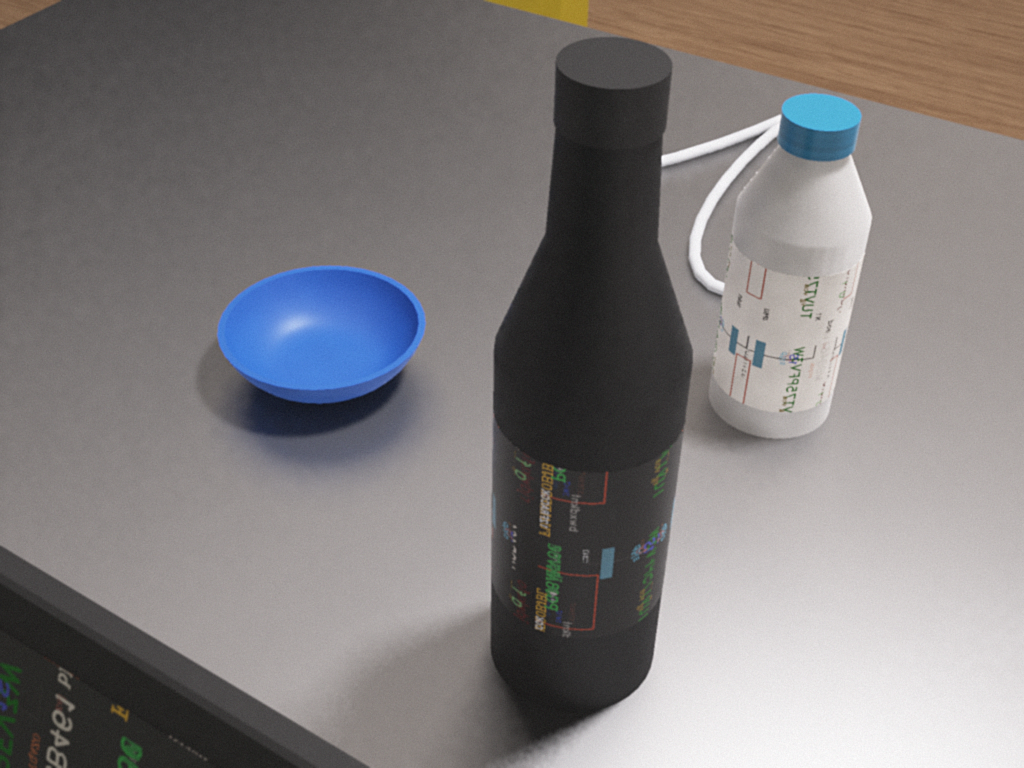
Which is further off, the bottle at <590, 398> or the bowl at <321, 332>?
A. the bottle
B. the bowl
B.
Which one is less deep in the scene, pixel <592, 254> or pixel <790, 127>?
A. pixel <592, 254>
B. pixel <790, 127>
A.
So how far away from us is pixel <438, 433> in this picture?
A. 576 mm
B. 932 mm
A.
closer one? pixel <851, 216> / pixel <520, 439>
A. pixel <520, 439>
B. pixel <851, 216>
A.
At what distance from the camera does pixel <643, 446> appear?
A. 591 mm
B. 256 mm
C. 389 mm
C.
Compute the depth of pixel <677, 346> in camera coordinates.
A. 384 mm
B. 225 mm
A.
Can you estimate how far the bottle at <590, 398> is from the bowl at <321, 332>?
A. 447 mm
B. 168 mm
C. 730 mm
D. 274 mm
D.
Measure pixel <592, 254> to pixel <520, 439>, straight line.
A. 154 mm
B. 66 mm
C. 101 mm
B.
